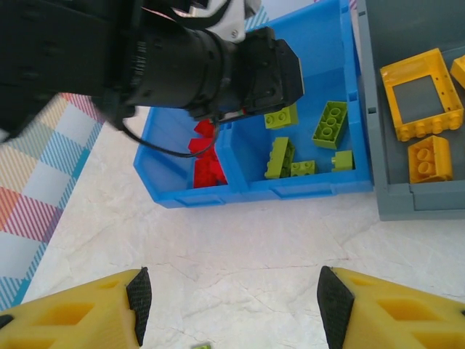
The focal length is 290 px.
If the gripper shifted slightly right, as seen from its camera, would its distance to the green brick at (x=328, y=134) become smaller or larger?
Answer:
smaller
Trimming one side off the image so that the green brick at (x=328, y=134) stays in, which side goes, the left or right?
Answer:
left
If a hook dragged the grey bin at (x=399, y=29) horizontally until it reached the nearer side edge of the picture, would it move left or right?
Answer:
right
